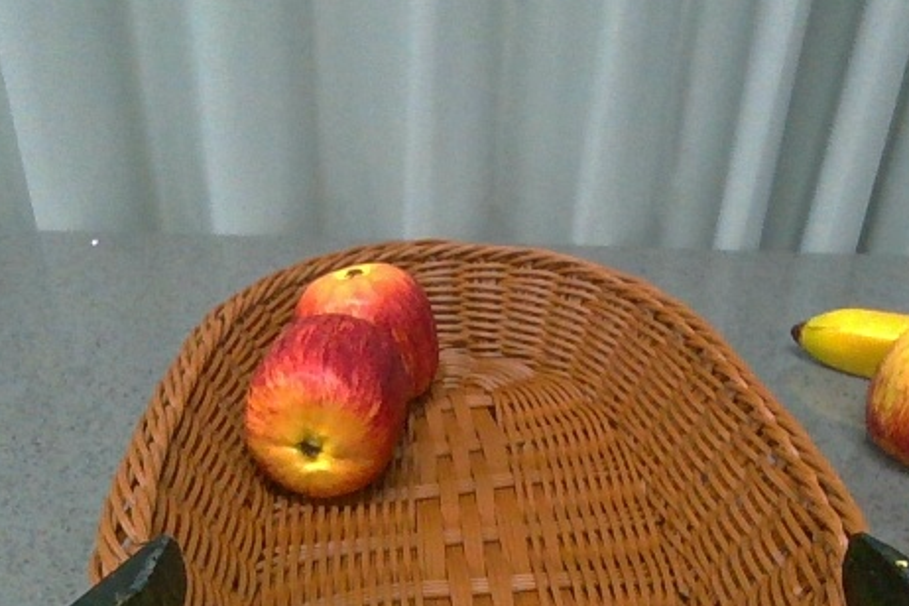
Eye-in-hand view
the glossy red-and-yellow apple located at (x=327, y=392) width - 0.06 meters
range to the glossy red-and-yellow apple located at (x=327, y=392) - 0.30 meters
